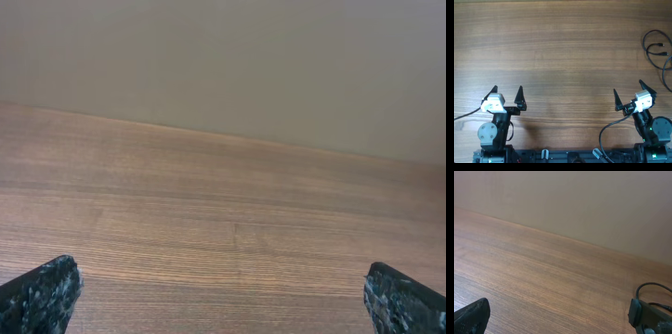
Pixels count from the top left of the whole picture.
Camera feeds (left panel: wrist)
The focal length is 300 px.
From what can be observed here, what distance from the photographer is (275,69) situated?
57.4cm

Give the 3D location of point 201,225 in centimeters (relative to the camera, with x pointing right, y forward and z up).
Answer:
(-2.7, 37.5, -7.3)

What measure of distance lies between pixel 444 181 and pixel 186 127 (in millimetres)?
568

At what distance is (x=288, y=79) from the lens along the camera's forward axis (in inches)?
23.09

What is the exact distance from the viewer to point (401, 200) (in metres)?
0.532

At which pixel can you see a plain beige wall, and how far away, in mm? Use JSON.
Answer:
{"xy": [226, 64], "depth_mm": 563}

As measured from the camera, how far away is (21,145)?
1.492 feet

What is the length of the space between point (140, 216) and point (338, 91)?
461 millimetres

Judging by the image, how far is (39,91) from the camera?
1.859 feet

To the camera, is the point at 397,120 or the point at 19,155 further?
the point at 397,120

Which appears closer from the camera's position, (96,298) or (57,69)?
(96,298)

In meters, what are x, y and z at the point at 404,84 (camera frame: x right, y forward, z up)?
(0.370, 0.606, 0.168)

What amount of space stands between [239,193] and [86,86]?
1.174 feet

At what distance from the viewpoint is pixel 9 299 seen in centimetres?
6.6

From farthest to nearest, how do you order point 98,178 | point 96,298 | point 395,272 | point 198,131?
point 198,131 → point 98,178 → point 96,298 → point 395,272

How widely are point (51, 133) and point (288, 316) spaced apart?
1.494ft

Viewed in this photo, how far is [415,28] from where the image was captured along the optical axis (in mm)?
551

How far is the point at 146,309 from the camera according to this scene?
26.6 centimetres
